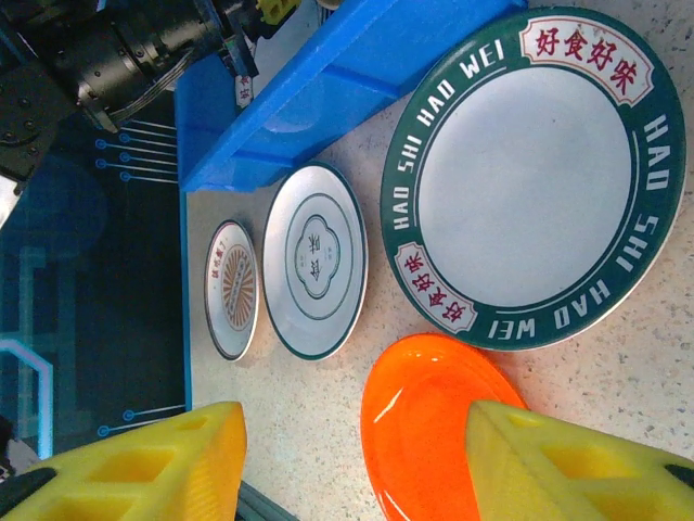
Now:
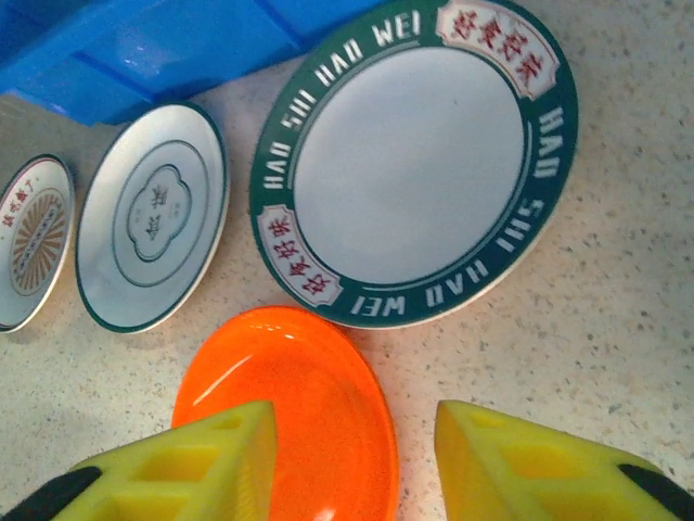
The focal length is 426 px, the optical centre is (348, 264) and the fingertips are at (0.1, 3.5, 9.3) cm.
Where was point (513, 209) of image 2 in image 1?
[629, 226]
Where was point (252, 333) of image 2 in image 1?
[409, 358]
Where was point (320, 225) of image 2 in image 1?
[448, 256]
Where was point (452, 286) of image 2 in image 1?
[577, 307]
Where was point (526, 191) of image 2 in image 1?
[639, 206]
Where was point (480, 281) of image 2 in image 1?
[603, 302]
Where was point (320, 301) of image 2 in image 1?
[459, 327]
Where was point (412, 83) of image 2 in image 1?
[508, 108]
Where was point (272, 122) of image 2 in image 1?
[389, 168]
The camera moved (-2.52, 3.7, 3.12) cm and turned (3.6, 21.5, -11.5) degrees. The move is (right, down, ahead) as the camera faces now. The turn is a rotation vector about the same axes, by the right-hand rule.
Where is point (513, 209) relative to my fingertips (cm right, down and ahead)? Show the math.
Same point in image 1: (629, 226)
Lens distortion: small
With the camera's turn undone = (629, 226) rotated by (-3.6, -21.5, 11.5) degrees = (438, 290)
Parallax in y = 290 - 209 = 81 px
Pixels from centre = 290 - 264 = 26 px
Depth = (focal length * move down - pixels from centre * move ahead) / parallax = (426 * 3.7 - 26 * 3.12) / 81 = (1576.2 - 81.12) / 81 = 1495.08 / 81 = 18.5 cm
Right of the camera = (x - centre x) * depth / focal length = (513 - 348) * 18.5 / 426 = 7.2 cm
Down from the camera = (y - centre y) * depth / focal length = (209 - 264) * 18.5 / 426 = -2.4 cm
From the fingertips = (right, down, depth) - fingertips = (7.2, -2.4, 18.5) - (0.1, 3.5, 9.3) = (7.1, -5.9, 9.2) cm
Would the fingertips close on that exact spot? no
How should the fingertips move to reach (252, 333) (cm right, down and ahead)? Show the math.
Same point in image 1: (409, 358)
Lens distortion: small
With the camera's turn undone = (409, 358) rotated by (-3.6, -21.5, 11.5) degrees = (224, 384)
Parallax in y = 384 - 333 = 51 px
Pixels from centre = 384 - 264 = 120 px
Depth = (focal length * move down - pixels from centre * move ahead) / parallax = (426 * 3.7 - 120 * 3.12) / 51 = (1576.2 - 374.4) / 51 = 1201.8 / 51 = 23.6 cm
Right of the camera = (x - centre x) * depth / focal length = (252 - 348) * 23.6 / 426 = -5.3 cm
Down from the camera = (y - centre y) * depth / focal length = (333 - 264) * 23.6 / 426 = 3.8 cm
From the fingertips = (right, down, depth) - fingertips = (-5.3, 3.8, 23.6) - (0.1, 3.5, 9.3) = (-5.4, 0.3, 14.3) cm
Would the fingertips close on that exact spot? no
